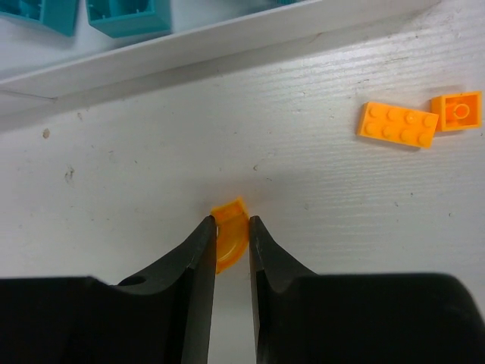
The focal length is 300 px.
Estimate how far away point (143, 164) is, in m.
0.165
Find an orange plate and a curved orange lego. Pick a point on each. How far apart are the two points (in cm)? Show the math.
Orange plate: at (398, 125), depth ≈ 13.6 cm
Curved orange lego: at (229, 243), depth ≈ 15.2 cm
Difference across the image ≈ 9.6 cm
Depth difference = 15.2 - 13.6 = 1.6 cm
Distance = √(difference across the image² + depth difference²) = √(9.6² + 1.6²) = 9.7 cm
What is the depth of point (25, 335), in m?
0.030
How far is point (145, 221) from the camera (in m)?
0.171
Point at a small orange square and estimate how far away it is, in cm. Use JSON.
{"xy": [456, 111], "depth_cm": 13.2}
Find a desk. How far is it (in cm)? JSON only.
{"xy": [114, 152], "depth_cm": 16.7}
